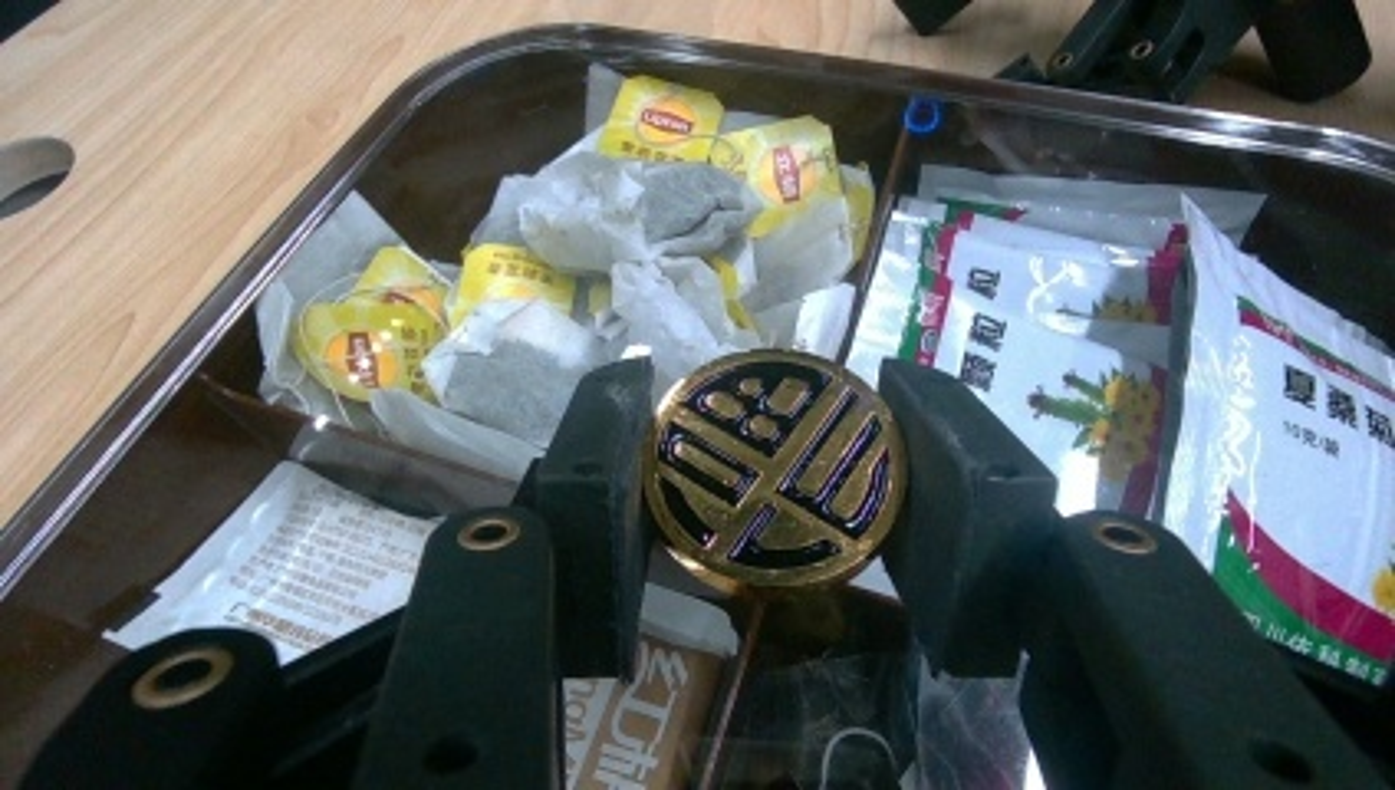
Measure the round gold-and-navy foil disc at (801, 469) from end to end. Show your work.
True size: about 2.8 cm
Opposite edges: (646, 469), (903, 469)
Size in pixels = 903 - 646 = 257 px
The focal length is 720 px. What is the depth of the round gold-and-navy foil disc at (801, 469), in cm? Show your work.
Depth = focal length * true size / size in pixels = 720 * 2.8 / 257 = 7.8 cm
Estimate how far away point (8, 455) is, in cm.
20.9
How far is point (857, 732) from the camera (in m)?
0.122
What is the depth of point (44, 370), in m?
0.226
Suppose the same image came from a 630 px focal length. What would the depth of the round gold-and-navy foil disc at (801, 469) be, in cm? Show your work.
Depth = focal length * true size / size in pixels = 630 * 2.8 / 257 = 6.9 cm
